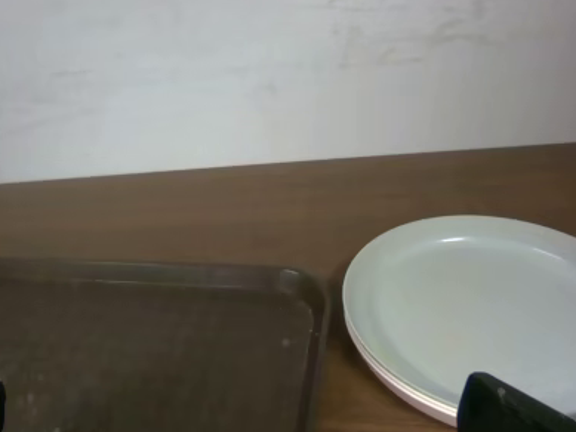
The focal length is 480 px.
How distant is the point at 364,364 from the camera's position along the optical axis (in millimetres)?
325

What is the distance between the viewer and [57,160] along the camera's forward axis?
64.7cm

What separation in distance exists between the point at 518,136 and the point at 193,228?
1.304 feet

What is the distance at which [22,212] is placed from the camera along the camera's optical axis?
0.575 m

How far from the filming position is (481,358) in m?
0.318

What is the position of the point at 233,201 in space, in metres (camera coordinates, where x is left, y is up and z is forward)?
(0.064, 0.016, 0.547)

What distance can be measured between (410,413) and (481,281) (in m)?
0.130

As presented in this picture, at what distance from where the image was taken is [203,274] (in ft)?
1.355

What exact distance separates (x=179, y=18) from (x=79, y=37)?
13.1 cm

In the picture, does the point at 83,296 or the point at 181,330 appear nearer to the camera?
the point at 181,330

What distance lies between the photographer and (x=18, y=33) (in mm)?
562

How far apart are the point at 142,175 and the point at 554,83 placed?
50.6 cm

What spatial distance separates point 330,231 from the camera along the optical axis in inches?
18.65

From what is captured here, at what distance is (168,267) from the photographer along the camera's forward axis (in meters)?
0.421

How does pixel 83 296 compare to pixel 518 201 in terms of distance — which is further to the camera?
pixel 518 201

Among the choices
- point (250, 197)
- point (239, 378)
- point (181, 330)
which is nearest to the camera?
point (239, 378)

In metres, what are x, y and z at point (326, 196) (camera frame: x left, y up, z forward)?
(-0.040, 0.022, 0.540)

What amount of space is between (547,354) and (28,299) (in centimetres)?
40.7

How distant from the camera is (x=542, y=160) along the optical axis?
1.858 ft

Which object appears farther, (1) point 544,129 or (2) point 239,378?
(1) point 544,129

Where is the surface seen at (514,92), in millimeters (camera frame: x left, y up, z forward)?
(-252, 139, 575)

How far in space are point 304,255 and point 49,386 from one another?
0.771 feet

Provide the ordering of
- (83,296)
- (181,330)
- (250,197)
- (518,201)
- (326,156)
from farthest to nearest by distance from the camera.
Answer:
(326,156) > (250,197) > (518,201) > (83,296) > (181,330)
